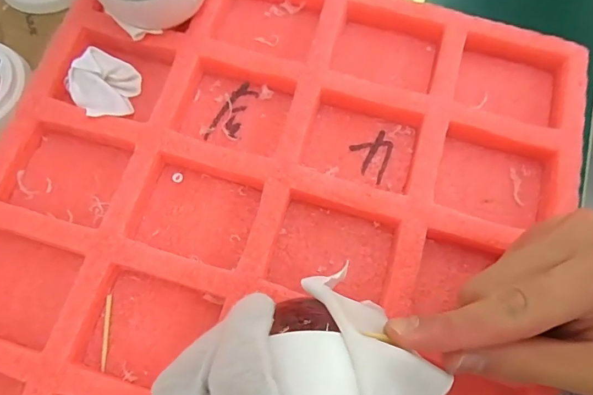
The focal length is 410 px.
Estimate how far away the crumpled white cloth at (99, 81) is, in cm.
25.4
